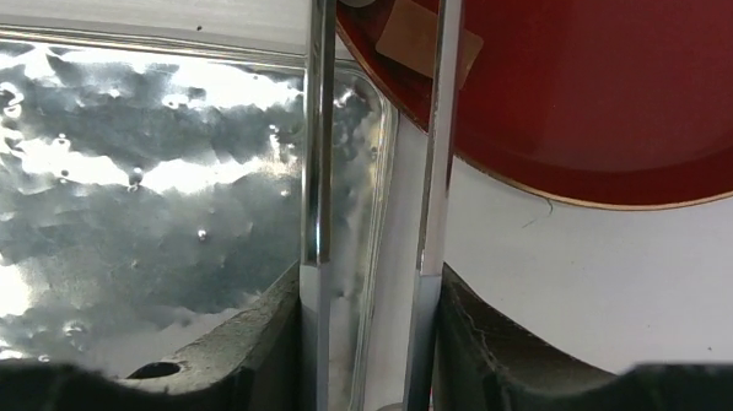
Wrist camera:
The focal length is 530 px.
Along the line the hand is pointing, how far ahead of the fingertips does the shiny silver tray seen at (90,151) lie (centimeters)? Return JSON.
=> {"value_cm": 6.6}
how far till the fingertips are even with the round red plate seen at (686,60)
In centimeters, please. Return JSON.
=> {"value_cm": 11.1}
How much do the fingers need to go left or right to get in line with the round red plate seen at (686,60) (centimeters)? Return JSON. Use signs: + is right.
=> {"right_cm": 13.5}
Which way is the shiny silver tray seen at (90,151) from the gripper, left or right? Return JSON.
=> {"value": "left"}
